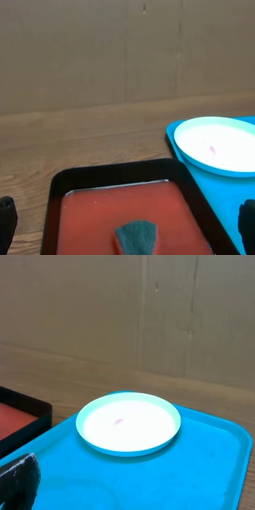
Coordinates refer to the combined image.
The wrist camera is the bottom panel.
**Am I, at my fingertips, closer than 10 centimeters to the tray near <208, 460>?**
no

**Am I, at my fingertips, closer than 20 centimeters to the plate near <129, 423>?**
no

